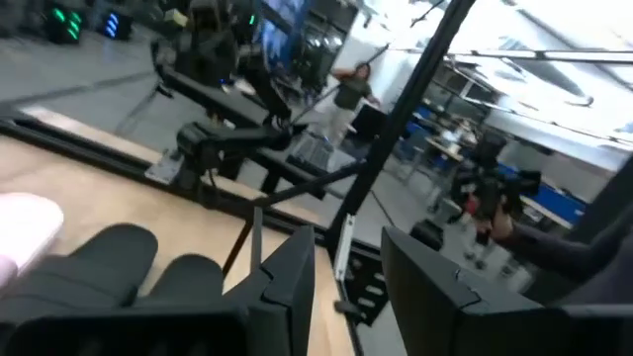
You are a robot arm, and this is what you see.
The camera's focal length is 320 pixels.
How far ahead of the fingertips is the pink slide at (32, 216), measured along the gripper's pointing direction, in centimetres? 22.2 centimetres
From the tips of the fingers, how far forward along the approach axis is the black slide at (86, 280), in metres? 0.147 metres
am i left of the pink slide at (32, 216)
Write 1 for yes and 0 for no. 0
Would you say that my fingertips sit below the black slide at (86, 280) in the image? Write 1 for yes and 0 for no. 0
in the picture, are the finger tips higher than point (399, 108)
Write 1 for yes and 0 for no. 0
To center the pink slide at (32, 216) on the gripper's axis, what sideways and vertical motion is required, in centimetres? left: 33.2 centimetres, down: 10.2 centimetres
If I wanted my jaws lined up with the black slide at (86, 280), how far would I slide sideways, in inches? left: 8.9 inches
